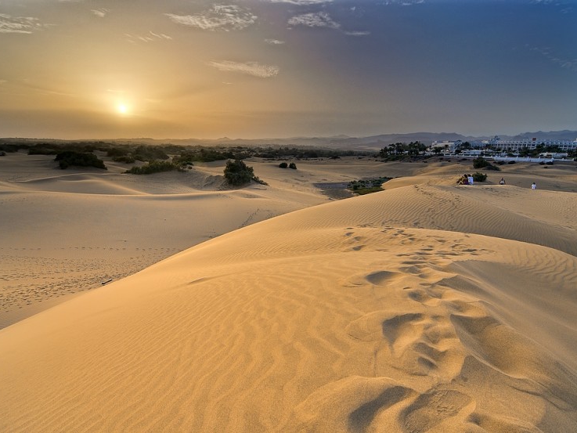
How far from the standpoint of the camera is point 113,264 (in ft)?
36.4

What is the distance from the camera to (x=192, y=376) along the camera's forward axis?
2.77 metres

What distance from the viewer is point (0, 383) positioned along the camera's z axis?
348 cm

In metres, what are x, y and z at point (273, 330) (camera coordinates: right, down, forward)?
(-0.15, 1.17, 3.32)

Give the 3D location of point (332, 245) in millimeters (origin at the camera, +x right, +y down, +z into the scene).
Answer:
(1062, 706, 7964)

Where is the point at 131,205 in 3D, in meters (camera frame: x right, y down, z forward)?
(-8.71, -0.60, 17.73)

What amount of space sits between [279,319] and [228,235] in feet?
31.5

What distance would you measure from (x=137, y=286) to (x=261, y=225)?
20.9ft

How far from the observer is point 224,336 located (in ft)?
11.3

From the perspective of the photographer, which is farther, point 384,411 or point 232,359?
point 232,359

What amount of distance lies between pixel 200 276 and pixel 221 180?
24.2 m

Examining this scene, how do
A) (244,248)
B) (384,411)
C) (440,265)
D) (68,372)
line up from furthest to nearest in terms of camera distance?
(244,248), (440,265), (68,372), (384,411)

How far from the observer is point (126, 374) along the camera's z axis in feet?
9.99

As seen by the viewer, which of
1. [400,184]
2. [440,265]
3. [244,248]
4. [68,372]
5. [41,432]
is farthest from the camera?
[400,184]

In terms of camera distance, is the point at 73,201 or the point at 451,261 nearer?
the point at 451,261

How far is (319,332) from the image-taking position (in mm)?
3144

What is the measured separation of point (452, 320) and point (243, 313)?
228 cm

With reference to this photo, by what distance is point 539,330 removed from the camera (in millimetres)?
3612

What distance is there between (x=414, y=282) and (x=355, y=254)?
2.43 m

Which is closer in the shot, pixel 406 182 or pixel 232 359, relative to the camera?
pixel 232 359

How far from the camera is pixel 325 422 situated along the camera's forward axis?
201 cm

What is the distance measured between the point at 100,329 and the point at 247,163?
5008 cm

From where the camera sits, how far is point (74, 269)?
10.3m
